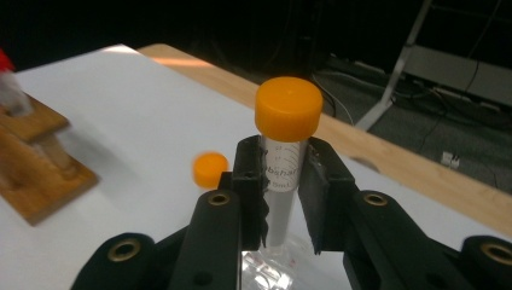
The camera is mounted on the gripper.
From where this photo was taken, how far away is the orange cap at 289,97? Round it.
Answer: ~6 centimetres
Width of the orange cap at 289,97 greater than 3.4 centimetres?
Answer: No
